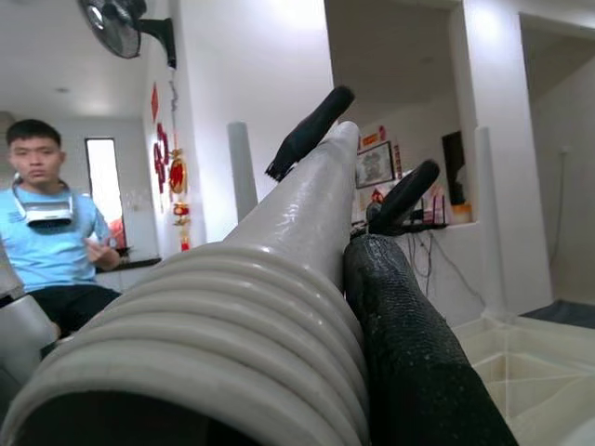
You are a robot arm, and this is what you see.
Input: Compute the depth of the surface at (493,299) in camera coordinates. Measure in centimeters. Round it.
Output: 74 centimeters
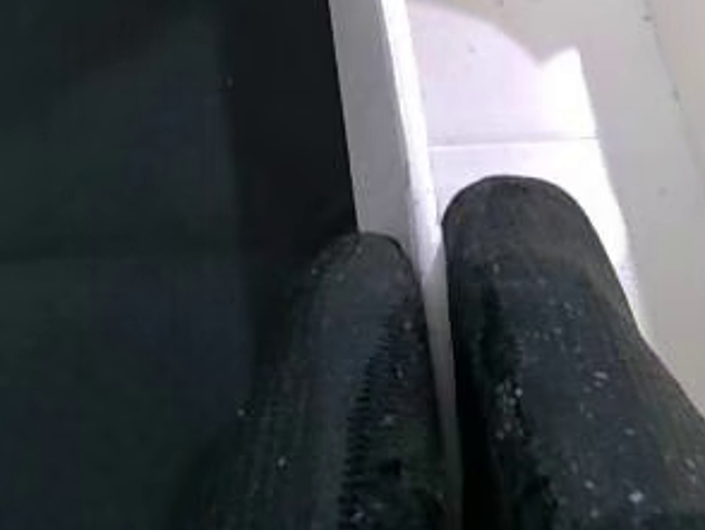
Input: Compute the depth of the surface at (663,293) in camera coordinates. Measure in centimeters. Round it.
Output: 15 centimeters
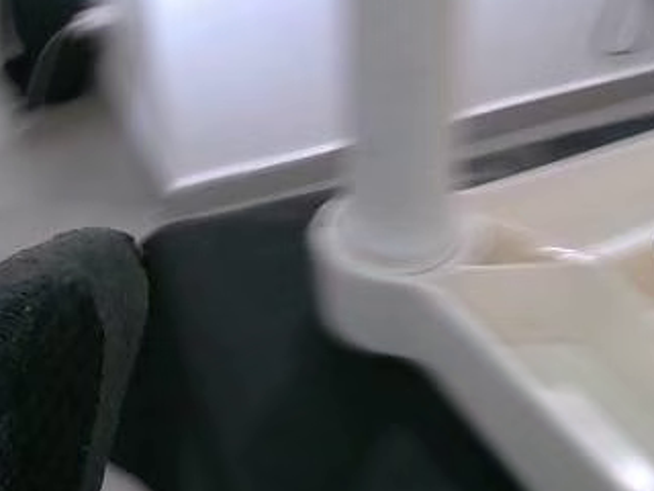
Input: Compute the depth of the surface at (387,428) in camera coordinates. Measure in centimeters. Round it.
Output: 27 centimeters
